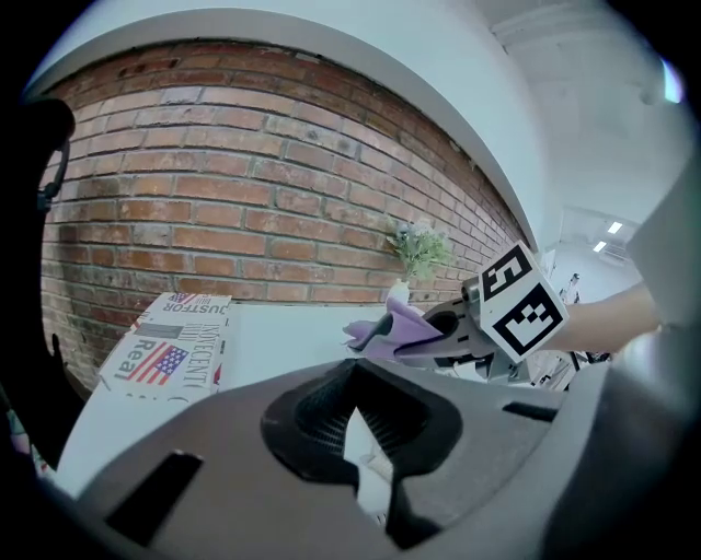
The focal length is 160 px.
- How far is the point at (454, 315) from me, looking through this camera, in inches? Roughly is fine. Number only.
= 7
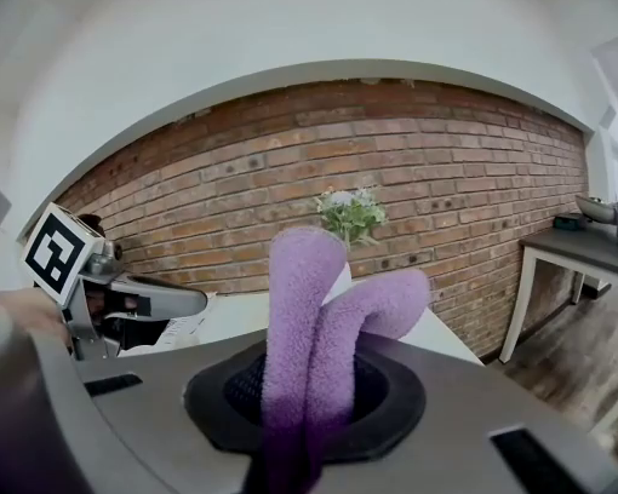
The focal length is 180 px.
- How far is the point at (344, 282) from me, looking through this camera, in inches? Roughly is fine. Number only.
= 20
